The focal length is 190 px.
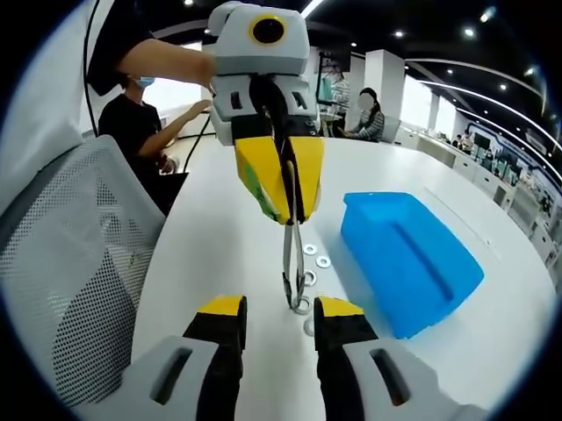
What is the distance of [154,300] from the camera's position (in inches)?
5.13

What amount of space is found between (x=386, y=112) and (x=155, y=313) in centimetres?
465.8

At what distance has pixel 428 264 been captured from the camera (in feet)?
0.571

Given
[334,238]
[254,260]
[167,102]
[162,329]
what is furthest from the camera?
[167,102]

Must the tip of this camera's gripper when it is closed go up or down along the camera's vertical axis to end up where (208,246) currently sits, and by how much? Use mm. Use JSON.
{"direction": "up", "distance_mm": 25}

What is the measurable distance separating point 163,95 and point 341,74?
3896 millimetres

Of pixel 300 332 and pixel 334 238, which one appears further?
pixel 334 238

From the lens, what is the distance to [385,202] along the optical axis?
8.57 inches

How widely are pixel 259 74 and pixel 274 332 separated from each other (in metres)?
0.208

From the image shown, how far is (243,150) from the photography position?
8.8cm

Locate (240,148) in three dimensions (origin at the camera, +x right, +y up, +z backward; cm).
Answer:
(-2.1, 3.3, -8.8)

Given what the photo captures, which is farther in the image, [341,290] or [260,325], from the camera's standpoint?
[341,290]

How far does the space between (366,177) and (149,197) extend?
0.427m

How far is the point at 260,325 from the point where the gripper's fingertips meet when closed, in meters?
0.035

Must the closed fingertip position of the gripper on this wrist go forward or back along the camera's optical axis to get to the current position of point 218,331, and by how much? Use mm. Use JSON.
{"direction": "back", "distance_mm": 60}

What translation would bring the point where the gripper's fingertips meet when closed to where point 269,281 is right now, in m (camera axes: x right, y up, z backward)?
(-0.016, -0.002, -0.040)

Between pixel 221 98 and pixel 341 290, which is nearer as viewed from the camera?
pixel 221 98

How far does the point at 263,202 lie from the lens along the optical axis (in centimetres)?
9.2

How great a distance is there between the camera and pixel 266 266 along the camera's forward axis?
0.181 meters

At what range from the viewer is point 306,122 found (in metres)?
0.105

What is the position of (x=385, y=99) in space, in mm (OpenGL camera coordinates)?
(2300, 2557, -3055)

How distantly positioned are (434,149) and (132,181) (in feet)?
11.649

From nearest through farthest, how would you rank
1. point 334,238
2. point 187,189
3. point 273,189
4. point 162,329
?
point 273,189
point 162,329
point 334,238
point 187,189

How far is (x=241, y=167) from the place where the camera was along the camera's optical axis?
0.324 ft

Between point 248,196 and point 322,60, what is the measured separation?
199.7cm

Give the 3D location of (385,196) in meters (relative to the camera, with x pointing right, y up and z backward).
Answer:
(0.133, 0.023, -0.214)

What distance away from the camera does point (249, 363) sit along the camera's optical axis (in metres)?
0.101
